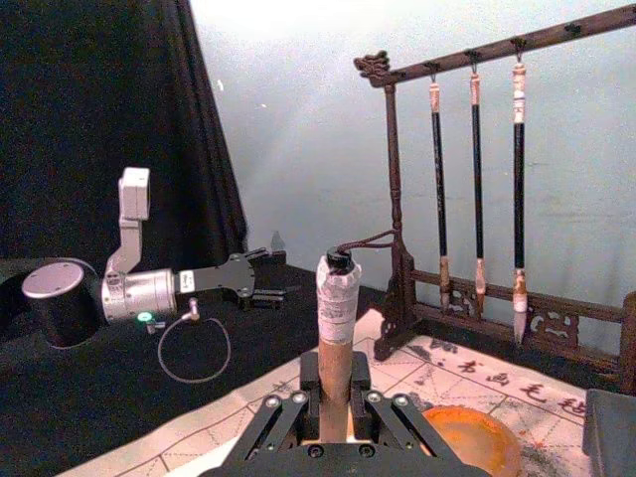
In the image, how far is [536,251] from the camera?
491 mm

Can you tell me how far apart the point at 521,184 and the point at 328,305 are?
30.8cm

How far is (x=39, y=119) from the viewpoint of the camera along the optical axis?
836 millimetres

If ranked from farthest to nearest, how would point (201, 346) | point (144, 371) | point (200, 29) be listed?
point (200, 29) > point (201, 346) > point (144, 371)

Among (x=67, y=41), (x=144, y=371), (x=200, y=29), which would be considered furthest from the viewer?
(x=200, y=29)

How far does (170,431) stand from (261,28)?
0.754 metres

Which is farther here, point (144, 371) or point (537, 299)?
point (144, 371)

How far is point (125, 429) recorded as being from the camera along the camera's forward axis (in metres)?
0.436

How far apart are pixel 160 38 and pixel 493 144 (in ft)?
2.849

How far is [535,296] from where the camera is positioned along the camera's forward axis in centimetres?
38.1

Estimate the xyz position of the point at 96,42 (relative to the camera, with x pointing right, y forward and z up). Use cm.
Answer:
(-50.4, 89.2, 45.3)

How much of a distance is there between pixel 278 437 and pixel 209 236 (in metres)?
0.992

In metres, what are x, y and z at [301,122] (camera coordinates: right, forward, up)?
(-0.028, 0.787, 0.234)

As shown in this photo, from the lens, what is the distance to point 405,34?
555mm

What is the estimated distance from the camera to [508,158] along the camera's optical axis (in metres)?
0.487

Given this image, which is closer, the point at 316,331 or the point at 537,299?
the point at 537,299

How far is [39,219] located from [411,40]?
83.3cm

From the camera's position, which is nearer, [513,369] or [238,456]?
[238,456]

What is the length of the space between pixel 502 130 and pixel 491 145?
0.88 inches

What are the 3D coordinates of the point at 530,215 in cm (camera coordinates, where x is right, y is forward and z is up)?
(26.7, 48.4, 3.0)

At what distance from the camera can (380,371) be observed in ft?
1.565

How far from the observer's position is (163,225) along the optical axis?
101.1cm

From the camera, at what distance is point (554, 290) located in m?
0.485
